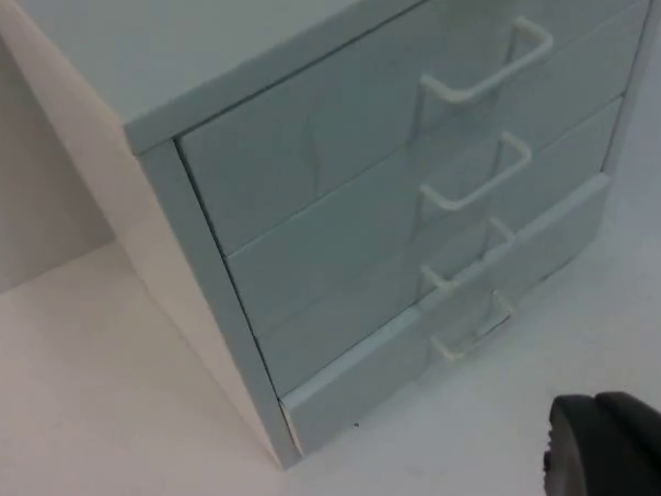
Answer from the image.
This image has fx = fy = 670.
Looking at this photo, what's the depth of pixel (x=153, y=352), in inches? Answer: 23 inches.
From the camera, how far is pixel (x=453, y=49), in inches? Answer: 13 inches.
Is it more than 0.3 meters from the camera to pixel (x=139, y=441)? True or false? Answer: True.
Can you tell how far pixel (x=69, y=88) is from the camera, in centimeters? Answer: 32 centimeters.
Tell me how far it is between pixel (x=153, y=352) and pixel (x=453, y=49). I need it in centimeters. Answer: 39 centimeters.
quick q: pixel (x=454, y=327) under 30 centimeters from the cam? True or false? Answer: False.
